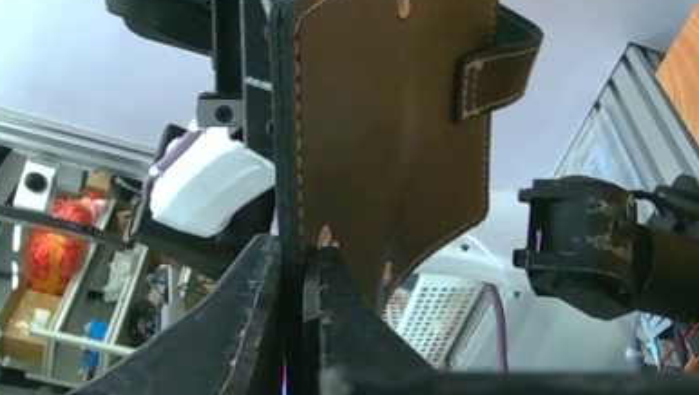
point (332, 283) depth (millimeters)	115
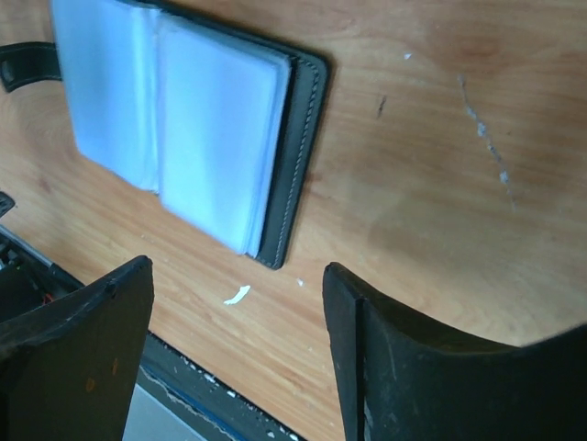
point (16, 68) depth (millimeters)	188
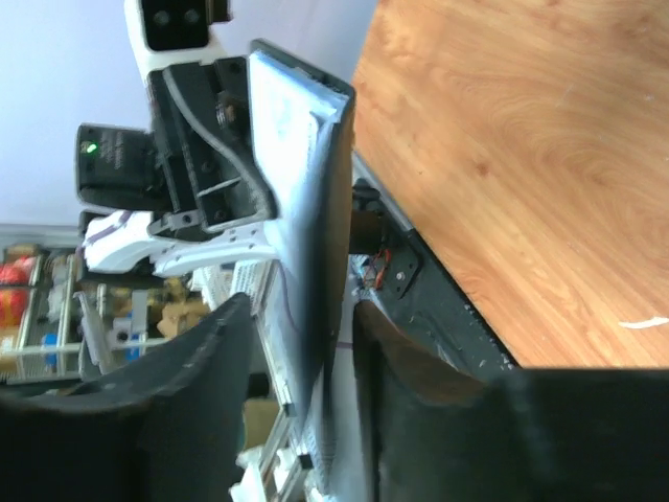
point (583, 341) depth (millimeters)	366
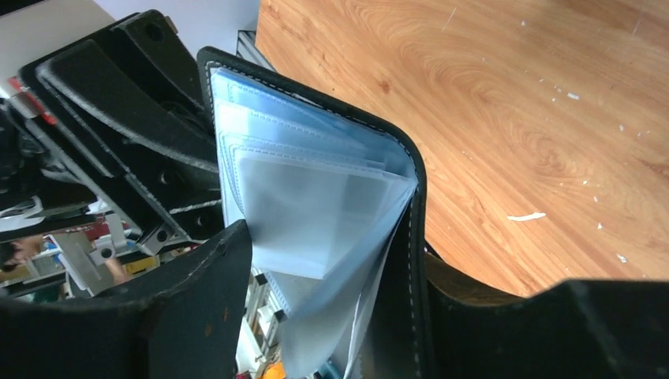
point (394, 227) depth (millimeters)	100
